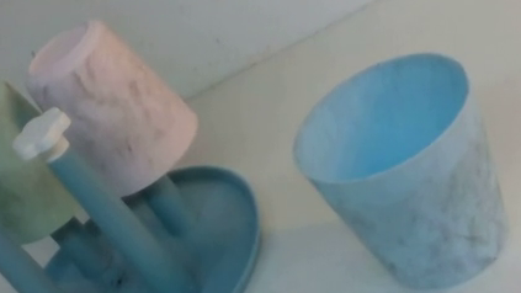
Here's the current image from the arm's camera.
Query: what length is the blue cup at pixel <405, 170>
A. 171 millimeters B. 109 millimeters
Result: B
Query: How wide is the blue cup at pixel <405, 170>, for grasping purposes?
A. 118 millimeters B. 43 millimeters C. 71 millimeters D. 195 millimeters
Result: C
